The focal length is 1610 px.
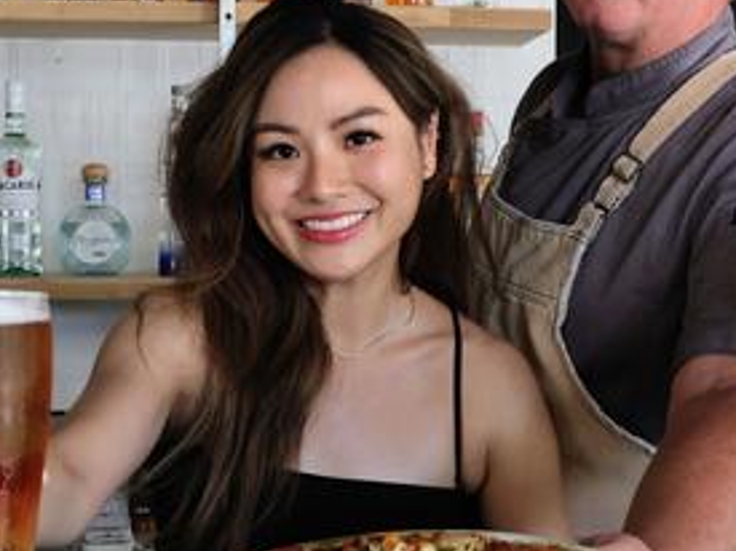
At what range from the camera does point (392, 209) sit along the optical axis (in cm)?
150

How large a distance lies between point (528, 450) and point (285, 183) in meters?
0.37

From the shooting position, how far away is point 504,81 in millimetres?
3053

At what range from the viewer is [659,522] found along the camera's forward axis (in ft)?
4.33

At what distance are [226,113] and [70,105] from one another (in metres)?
1.57

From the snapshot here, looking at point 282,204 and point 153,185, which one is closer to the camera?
point 282,204

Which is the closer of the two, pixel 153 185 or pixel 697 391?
pixel 697 391

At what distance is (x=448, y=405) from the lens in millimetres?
1588

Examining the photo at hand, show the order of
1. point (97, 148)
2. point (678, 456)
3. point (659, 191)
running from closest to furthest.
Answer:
point (678, 456) < point (659, 191) < point (97, 148)

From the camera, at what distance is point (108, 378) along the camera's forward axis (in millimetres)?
1560

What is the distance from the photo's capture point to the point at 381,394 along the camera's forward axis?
5.25ft

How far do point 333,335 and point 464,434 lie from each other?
0.17 m

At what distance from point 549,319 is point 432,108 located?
28 centimetres

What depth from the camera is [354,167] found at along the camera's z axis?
1473 mm

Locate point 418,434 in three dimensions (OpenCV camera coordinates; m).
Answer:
(0.05, 0.16, 1.58)

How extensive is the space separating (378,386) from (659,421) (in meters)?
0.32

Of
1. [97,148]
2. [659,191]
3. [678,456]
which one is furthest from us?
[97,148]

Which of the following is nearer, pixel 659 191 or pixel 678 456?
pixel 678 456

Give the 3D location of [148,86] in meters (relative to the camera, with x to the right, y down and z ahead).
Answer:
(-0.40, -0.35, 3.03)

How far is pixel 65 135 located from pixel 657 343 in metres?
1.64

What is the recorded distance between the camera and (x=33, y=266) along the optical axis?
288 centimetres

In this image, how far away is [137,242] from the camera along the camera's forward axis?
3.04 m

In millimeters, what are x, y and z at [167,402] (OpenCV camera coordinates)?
(-194, 124, 1594)
